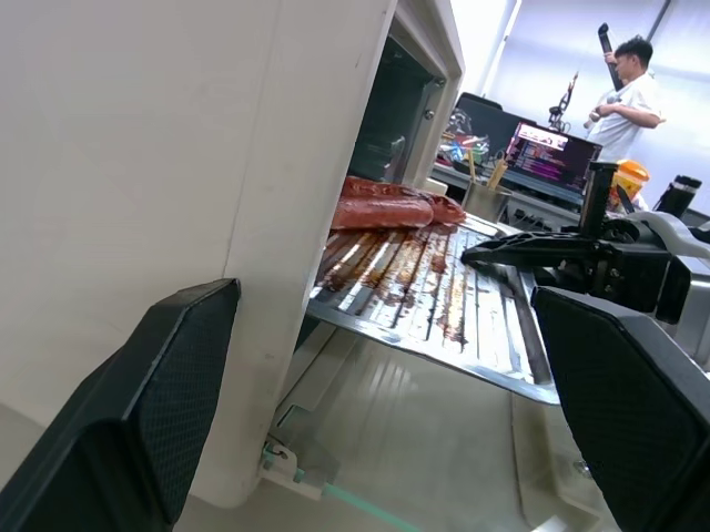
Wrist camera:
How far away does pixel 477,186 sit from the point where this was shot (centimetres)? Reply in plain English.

The depth of pixel 477,186 is 83.0 cm.

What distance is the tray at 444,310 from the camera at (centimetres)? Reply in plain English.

The distance from the camera to the tray at 444,310 comes out to 21.7 cm.

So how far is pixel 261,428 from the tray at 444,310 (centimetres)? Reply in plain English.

The Euclidean distance from pixel 261,428 to the tray at 444,310 measures 12.0 cm.

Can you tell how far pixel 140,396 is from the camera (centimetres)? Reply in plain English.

The distance from the camera to pixel 140,396 comes out to 6.0 cm.

